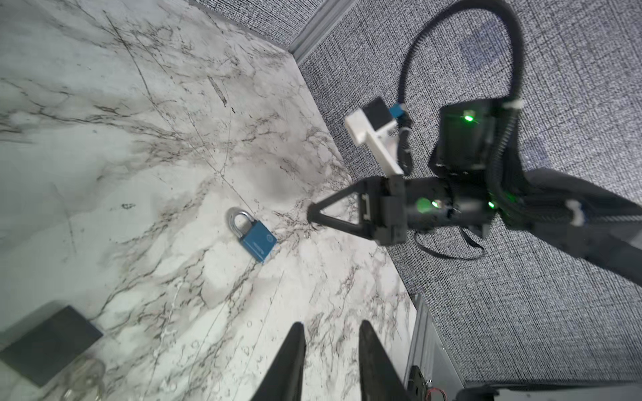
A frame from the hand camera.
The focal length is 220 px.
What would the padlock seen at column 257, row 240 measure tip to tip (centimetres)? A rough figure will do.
Around 6 cm long.
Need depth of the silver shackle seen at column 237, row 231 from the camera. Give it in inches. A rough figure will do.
Looks like 11 in.
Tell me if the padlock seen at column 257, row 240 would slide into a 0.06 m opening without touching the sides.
yes
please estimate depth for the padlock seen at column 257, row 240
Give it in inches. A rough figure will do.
That's 11 in.
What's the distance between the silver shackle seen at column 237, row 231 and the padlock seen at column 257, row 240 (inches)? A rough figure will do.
1 in or so.
